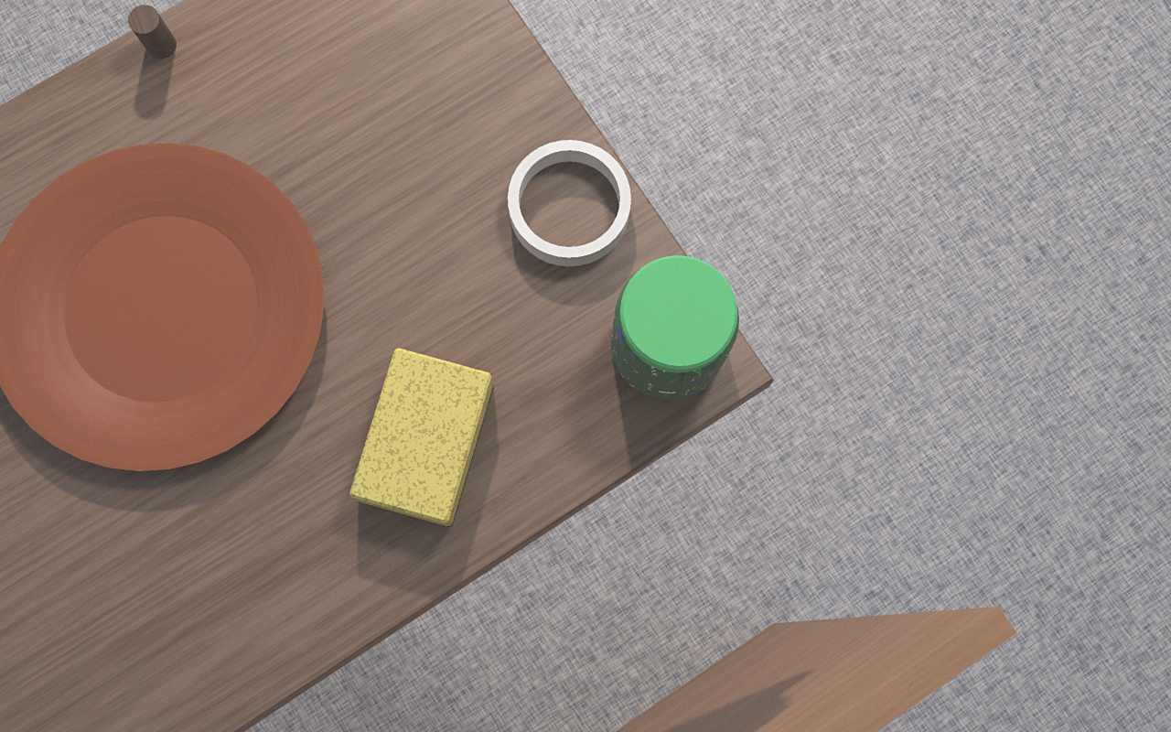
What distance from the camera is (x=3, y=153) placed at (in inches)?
39.55

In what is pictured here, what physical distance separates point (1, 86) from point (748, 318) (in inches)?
44.71

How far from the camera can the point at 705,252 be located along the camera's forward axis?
186.9cm

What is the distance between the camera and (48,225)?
978mm

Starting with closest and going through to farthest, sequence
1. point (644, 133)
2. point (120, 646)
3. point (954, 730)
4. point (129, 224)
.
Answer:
point (120, 646) → point (129, 224) → point (954, 730) → point (644, 133)

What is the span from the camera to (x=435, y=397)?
0.93 meters

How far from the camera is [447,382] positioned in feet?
3.06

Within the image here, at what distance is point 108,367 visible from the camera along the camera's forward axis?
96.7 cm

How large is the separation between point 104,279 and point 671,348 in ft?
1.42

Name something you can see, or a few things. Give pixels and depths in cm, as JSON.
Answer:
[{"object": "sponge", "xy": [423, 437], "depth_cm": 92.5}, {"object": "jar", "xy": [673, 327], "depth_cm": 87.7}]

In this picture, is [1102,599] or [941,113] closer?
[1102,599]

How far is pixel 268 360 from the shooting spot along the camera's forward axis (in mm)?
963

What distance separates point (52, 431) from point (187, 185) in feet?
0.68

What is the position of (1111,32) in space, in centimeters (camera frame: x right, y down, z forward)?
(78.2, -49.6, 194.6)

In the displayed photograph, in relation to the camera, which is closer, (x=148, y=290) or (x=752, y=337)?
(x=148, y=290)

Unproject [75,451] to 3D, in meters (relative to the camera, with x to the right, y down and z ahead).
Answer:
(-0.366, 0.061, 0.939)

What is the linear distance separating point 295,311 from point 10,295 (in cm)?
21.0

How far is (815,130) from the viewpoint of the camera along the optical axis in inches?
75.15
